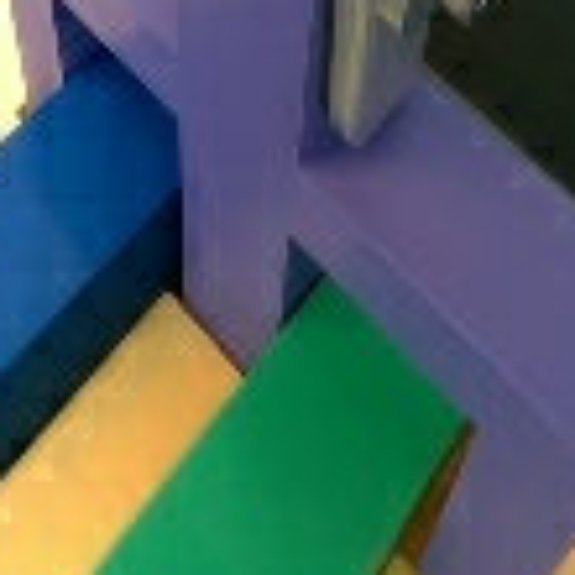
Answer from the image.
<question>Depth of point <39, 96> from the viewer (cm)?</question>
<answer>around 21.6 cm</answer>
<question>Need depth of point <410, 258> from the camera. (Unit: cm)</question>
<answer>around 14.0 cm</answer>
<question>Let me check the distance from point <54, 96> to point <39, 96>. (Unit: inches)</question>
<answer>around 1.0 in</answer>
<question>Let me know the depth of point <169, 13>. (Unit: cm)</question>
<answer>around 16.1 cm</answer>
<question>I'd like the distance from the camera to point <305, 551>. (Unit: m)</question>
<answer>around 0.156 m</answer>
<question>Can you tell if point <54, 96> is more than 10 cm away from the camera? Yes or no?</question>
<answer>yes</answer>
